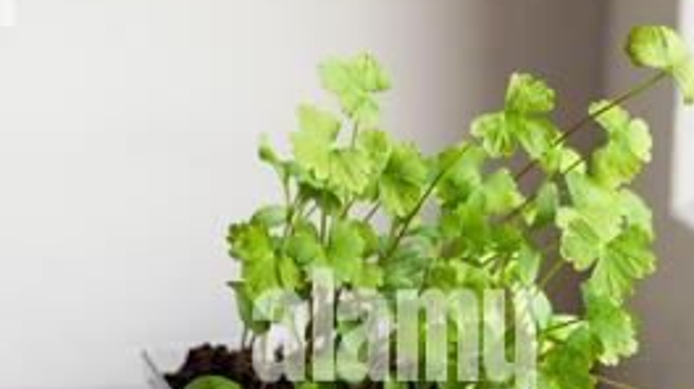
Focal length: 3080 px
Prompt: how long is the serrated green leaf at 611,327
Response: approximately 2.2 cm

